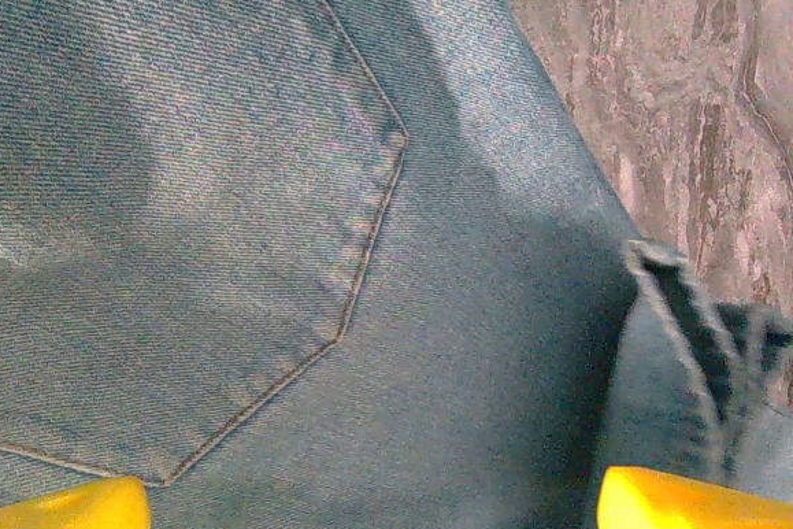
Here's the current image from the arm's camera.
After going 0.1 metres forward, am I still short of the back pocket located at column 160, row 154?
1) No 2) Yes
1

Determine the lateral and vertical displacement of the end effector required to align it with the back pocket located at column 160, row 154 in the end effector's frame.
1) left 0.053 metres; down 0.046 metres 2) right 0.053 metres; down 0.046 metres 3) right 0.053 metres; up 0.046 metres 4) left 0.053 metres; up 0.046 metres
4

